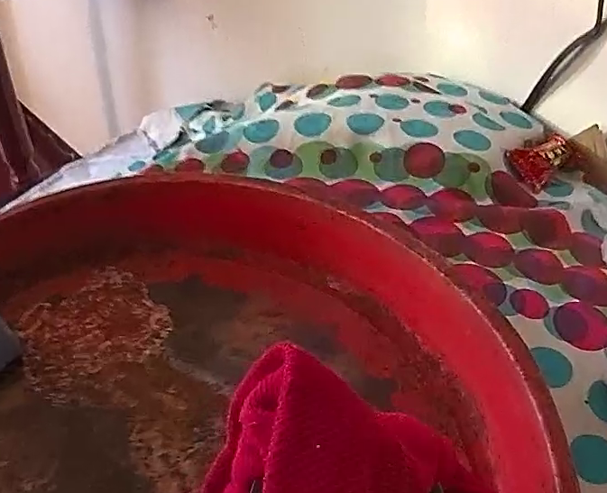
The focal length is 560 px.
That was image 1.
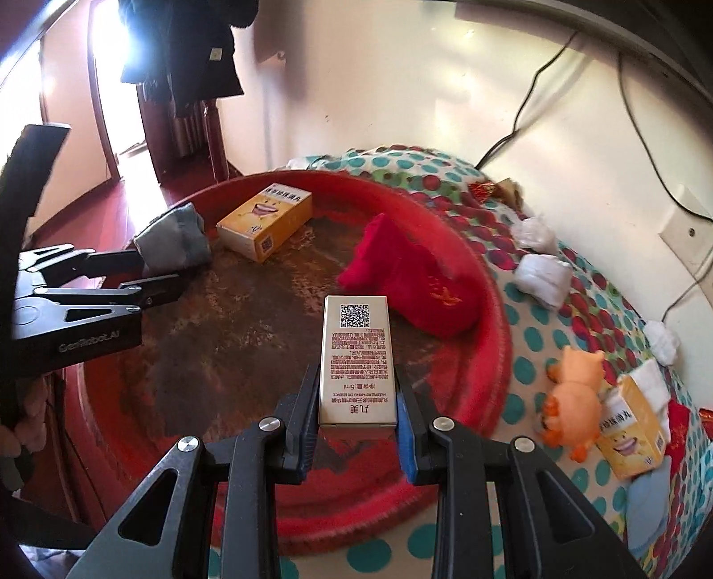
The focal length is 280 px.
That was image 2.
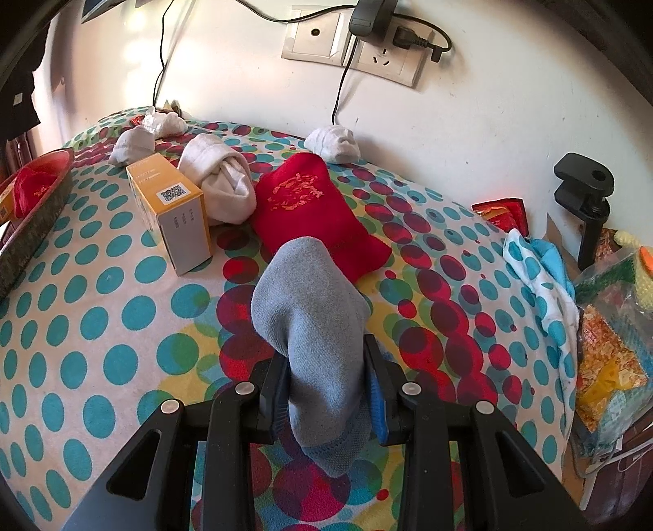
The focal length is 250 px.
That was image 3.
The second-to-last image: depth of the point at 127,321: 0.10 meters.
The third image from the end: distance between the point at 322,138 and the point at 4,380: 0.24 meters.
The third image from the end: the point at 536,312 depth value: 0.26 meters.
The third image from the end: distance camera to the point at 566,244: 0.30 meters.
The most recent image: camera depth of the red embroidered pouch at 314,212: 0.14 meters.
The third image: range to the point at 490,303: 0.18 meters.
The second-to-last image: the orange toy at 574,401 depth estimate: 0.13 meters.
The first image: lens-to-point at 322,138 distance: 0.36 meters.
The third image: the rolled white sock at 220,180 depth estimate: 0.15 meters.
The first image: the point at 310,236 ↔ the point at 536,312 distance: 0.12 meters.
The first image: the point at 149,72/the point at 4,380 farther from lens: The point at 149,72.
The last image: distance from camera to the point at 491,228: 0.27 meters.
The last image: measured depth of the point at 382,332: 0.15 meters.
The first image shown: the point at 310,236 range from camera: 0.27 meters.
